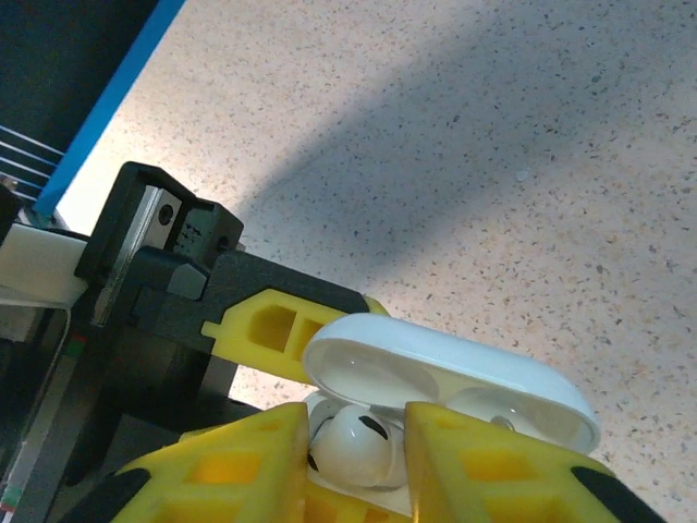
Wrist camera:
### To pick up the white earbud @ (356,449), how wide is it across (centimeters)?
1.9 cm

### Guess how far the lid @ (368,360) is from the lens. (in centimeters)
9.0 cm

### From the camera, how far is the white earbud @ (356,449) (centimeters)?
8.4 cm

